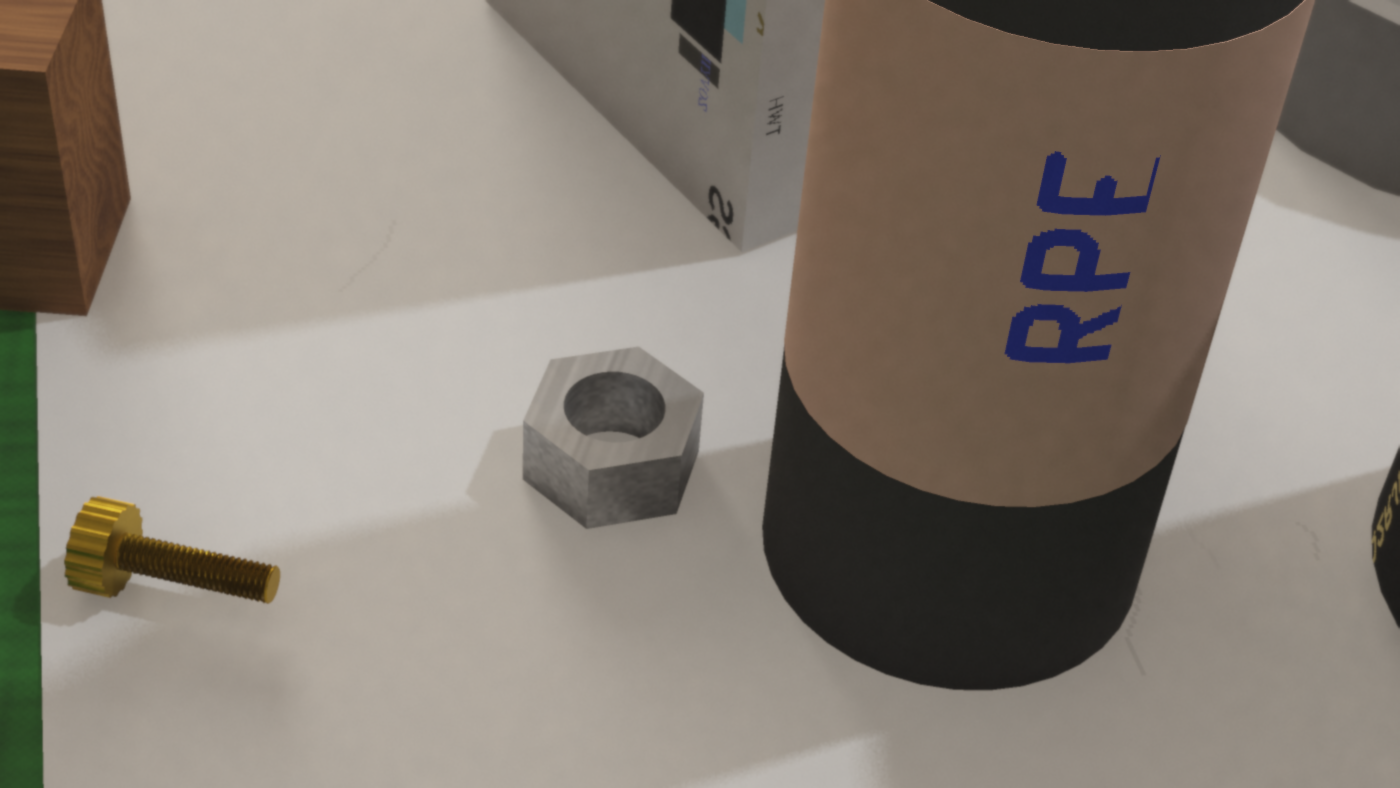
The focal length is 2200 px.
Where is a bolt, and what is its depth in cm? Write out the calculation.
Position in the image: (126, 551)
Opposite edges: (69, 539), (278, 585)
Apparent size = √((278 − 69)² + (585 − 539)²) = 214 px
Real size ≈ 3.1 cm
Distance = focal length × real size / apparent size = 2200 × 3.1 / 214 = 31.9 cm
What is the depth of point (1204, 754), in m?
0.323
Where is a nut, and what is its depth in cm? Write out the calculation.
Position in the image: (612, 406)
Opposite edges: (523, 435), (699, 439)
Apparent size = √((699 − 523)² + (439 − 435)²) = 176 px
Real size ≈ 2.8 cm
Distance = focal length × real size / apparent size = 2200 × 2.8 / 176 = 35.0 cm
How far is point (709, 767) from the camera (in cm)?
31.6
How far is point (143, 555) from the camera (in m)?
0.326
